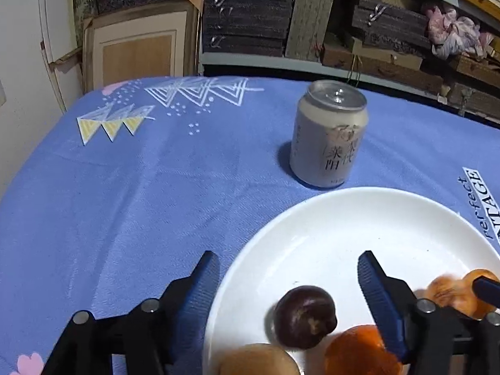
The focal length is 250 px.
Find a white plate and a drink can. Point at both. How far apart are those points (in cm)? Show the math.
White plate: pixel (419, 241), depth: about 20.5 cm
Drink can: pixel (331, 112), depth: about 19.6 cm
Gap across the image: about 13.7 cm
Depth gap = 20.5 - 19.6 = 0.9 cm
Total distance = sqrt(gap across the image^2 + depth gap^2) = sqrt(13.7^2 + 0.9^2) = 13.7 cm
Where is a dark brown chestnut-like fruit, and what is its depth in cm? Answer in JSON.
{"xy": [304, 316], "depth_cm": 13.5}
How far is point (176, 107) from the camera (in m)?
0.318
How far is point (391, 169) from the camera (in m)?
0.280
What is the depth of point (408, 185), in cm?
26.7
